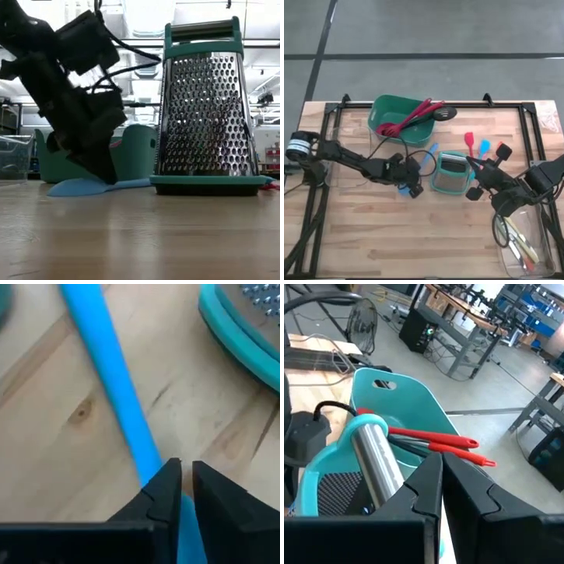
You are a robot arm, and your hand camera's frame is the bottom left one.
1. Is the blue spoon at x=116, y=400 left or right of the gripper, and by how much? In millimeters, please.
34 millimeters left
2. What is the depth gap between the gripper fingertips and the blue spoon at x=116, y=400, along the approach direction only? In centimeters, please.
3.0 centimeters
